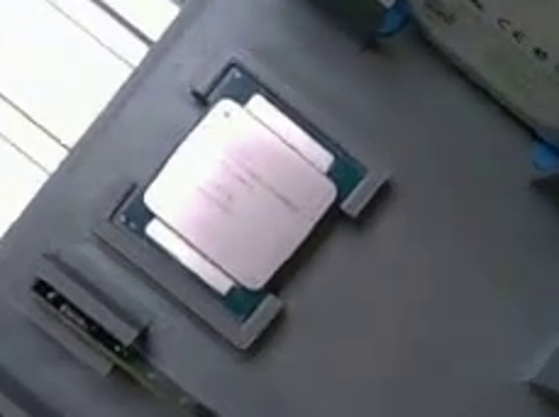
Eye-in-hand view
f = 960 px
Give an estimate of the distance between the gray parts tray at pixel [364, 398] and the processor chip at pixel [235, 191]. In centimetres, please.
Roughly 7.1cm.
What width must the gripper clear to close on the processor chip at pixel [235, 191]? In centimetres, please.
Roughly 4.3cm.
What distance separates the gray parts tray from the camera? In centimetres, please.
Roughly 27.9cm.
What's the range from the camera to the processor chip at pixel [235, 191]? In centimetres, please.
Roughly 26.3cm.
